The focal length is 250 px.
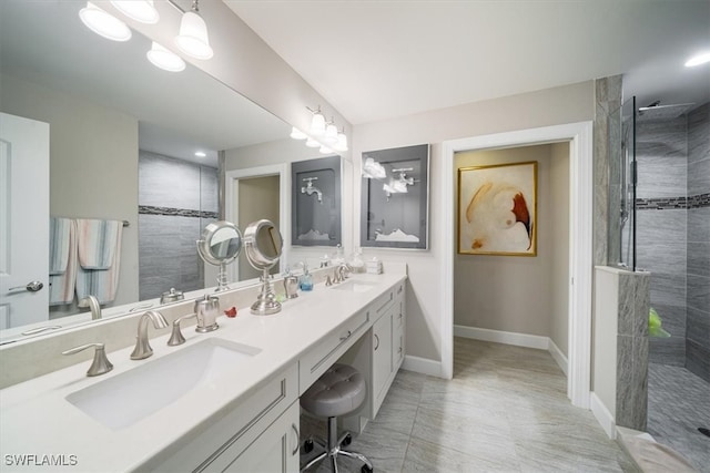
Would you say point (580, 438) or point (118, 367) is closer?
point (118, 367)

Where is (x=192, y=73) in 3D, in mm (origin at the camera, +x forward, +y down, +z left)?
(1123, -736, 734)

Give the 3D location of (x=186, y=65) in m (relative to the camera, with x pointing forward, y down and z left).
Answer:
(1.09, -0.75, 0.74)

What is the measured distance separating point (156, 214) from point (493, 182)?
3.06 meters

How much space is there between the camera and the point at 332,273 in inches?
86.9

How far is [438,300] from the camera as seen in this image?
2.23 meters

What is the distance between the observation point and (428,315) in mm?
2275

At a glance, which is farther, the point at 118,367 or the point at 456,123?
the point at 456,123

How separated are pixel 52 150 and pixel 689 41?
3.04 meters

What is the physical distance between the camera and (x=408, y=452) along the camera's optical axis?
1444mm

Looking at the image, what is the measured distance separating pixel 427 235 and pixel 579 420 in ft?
5.34

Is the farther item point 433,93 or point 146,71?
point 433,93

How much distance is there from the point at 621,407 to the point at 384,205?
2091 mm

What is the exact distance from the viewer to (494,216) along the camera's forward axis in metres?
2.86

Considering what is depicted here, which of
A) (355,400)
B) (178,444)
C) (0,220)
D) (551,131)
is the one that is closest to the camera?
(178,444)

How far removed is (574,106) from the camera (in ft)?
6.01

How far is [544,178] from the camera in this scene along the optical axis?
2.67 meters

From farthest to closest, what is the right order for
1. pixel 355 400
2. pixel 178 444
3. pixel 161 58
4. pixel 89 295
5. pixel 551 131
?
pixel 551 131
pixel 355 400
pixel 161 58
pixel 89 295
pixel 178 444

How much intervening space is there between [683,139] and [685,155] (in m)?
0.15

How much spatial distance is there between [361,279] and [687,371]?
2968mm

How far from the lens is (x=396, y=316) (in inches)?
79.4

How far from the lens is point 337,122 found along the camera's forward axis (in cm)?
229

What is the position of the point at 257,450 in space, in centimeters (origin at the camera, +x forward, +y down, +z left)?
(71, 61, 28)
